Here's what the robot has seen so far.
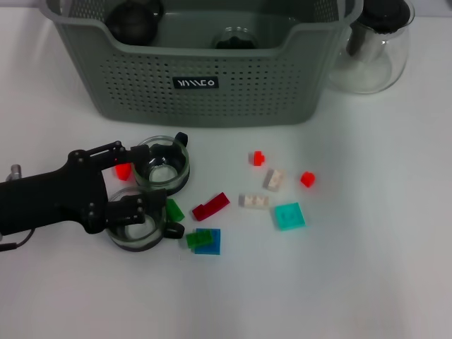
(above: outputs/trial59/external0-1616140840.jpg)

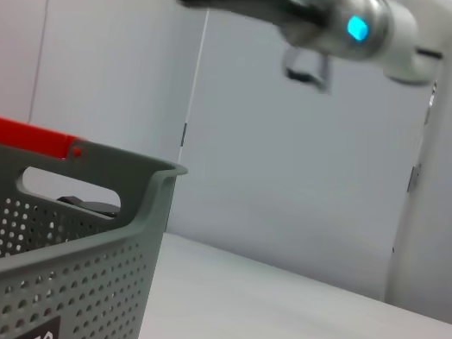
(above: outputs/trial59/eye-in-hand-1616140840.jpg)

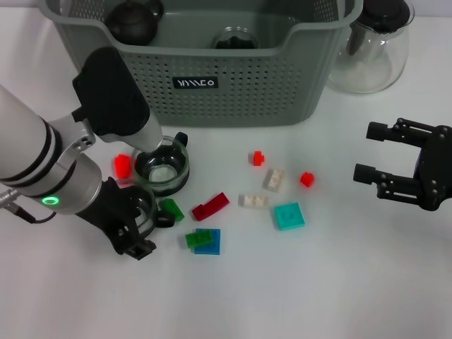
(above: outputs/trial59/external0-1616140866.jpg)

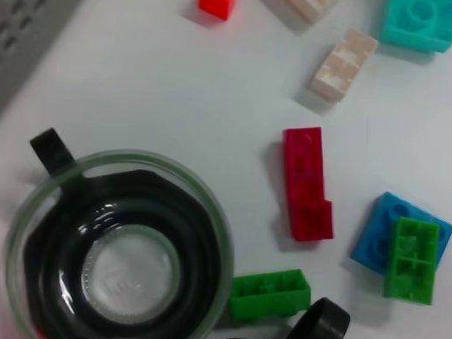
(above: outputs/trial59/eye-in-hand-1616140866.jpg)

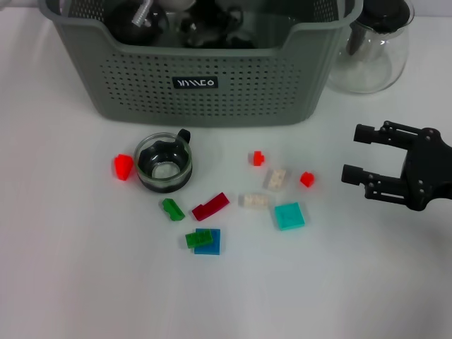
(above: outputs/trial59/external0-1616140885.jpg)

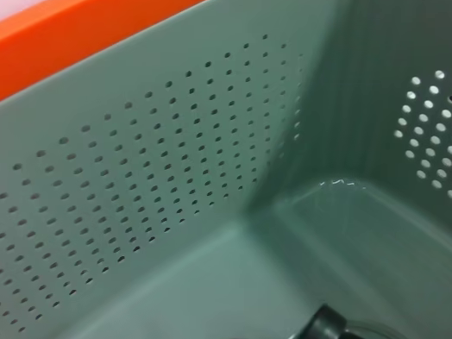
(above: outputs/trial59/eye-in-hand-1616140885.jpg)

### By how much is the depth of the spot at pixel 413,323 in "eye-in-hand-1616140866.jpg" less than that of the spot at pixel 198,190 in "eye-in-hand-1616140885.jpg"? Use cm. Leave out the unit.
7.5

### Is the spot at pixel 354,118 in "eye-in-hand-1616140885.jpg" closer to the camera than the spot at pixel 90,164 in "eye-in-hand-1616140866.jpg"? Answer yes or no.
no

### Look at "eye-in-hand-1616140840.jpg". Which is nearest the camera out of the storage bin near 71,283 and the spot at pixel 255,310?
storage bin near 71,283

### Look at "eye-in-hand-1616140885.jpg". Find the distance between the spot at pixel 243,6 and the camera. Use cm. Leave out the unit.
22.5

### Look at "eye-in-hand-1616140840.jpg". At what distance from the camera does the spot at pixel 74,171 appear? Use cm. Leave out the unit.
47.5

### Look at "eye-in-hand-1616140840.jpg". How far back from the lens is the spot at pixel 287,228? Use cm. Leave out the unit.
91.9

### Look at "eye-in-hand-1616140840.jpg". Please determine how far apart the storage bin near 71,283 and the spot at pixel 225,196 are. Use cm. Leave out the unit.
65.8

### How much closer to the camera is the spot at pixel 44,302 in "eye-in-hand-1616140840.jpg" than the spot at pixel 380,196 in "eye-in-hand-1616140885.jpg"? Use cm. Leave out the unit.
6.6

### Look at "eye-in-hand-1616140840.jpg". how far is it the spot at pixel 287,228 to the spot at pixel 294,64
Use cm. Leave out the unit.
28.4

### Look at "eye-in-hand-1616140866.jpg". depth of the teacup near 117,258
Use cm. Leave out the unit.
21.7

